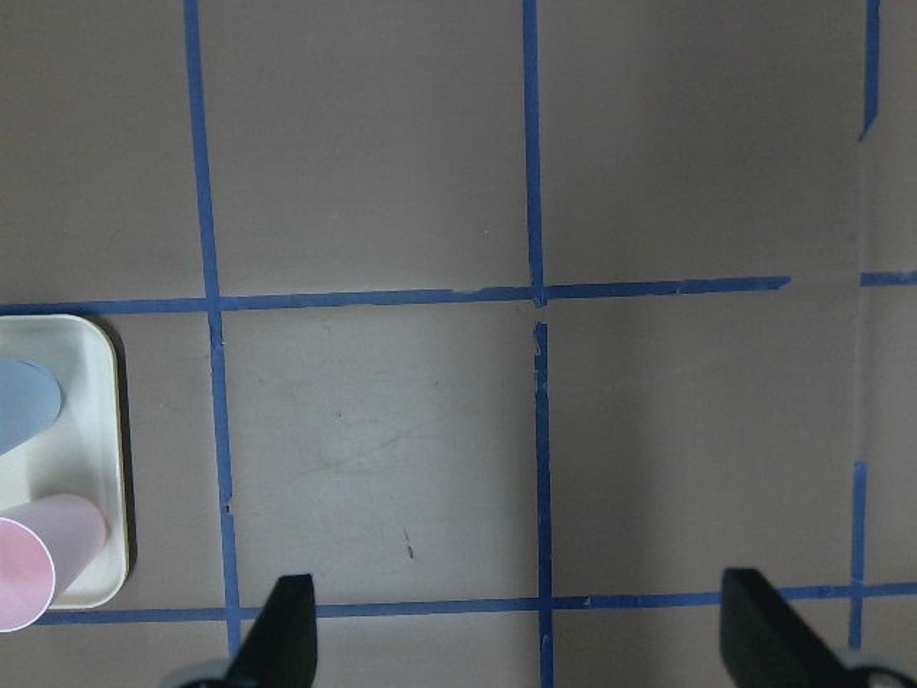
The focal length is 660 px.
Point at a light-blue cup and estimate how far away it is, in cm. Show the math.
Location: (30, 390)
Endpoints: (30, 361), (30, 437)
Span in the image = 437 − 361 = 76 px
Physical span ≈ 5.6 cm
Depth = focal length × physical span ÷ span in the image = 660 × 5.6 ÷ 76 = 48.6 cm
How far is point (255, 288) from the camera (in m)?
0.490
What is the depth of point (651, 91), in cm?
47.8
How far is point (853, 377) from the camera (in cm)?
49.9
